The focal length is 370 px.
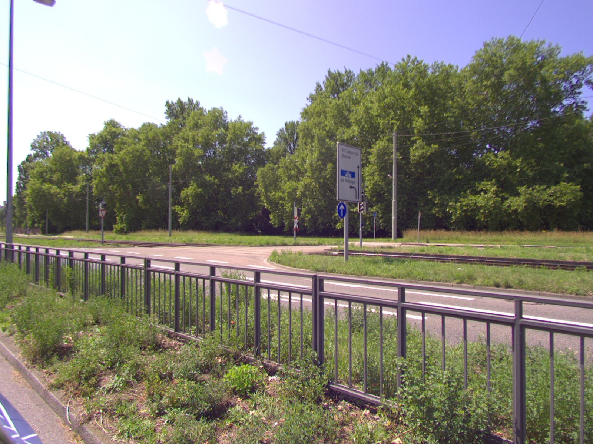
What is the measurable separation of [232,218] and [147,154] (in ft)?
63.3

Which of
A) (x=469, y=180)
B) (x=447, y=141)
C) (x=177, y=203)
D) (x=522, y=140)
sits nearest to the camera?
(x=522, y=140)

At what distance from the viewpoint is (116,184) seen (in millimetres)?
66142

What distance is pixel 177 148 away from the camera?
6754 centimetres

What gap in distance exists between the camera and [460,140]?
1738 inches

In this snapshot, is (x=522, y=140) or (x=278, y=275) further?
(x=522, y=140)

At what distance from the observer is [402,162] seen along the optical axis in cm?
4288

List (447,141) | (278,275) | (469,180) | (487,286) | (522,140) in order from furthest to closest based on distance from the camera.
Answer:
1. (447,141)
2. (469,180)
3. (522,140)
4. (278,275)
5. (487,286)

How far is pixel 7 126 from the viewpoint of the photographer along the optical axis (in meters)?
11.3

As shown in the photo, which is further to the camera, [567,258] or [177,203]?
[177,203]

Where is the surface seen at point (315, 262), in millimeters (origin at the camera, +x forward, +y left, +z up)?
(14226, -730, -1527)

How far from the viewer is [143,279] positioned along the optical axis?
7.76 meters

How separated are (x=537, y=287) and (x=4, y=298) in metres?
11.1

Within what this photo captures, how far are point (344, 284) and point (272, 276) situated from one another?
8.78ft

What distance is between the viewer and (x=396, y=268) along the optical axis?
12100 millimetres

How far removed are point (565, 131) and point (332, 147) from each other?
85.2 feet

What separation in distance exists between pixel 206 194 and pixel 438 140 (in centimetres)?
3713

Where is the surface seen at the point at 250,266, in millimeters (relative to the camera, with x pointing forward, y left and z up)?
(15478, 1946, -1835)

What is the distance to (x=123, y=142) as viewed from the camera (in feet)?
235

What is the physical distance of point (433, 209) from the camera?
134 ft

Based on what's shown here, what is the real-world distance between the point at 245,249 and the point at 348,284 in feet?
55.9

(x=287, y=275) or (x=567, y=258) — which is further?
(x=567, y=258)

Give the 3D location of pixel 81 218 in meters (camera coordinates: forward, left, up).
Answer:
(78.82, 46.23, 0.82)
